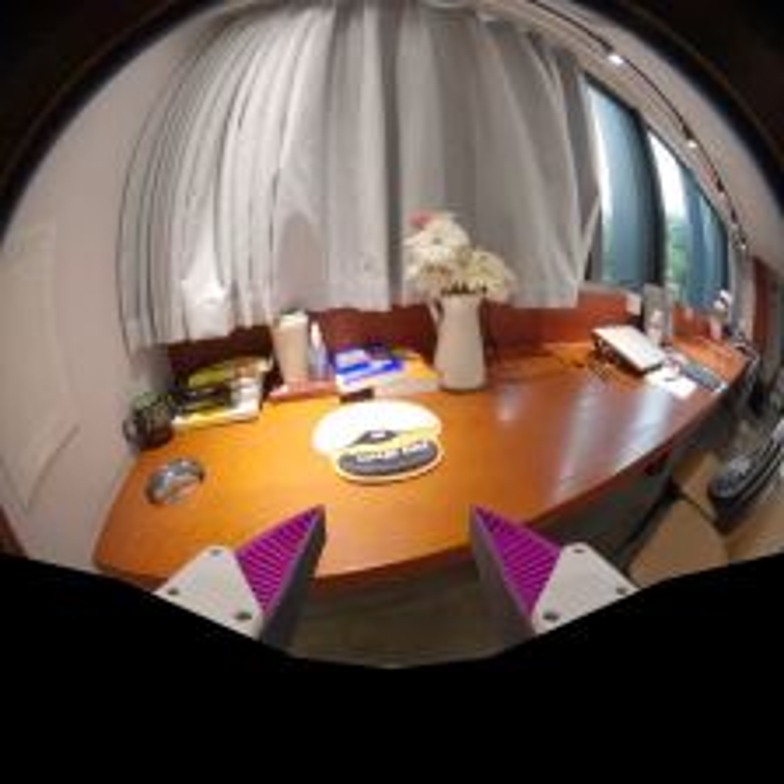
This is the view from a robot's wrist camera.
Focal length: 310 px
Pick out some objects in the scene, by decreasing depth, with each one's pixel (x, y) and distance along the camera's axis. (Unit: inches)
silver laptop: [631, 344], 32.0 in
blue book: [358, 369], 27.4 in
white flower vase: [460, 362], 26.5 in
clear spray bottle: [316, 358], 26.5 in
beige tumbler: [288, 334], 25.4 in
white flower: [432, 281], 23.0 in
white flower: [484, 274], 21.6 in
white flower: [439, 239], 21.1 in
round mouse pad: [365, 442], 20.5 in
black mug: [148, 425], 18.7 in
silver metal ring: [176, 477], 15.4 in

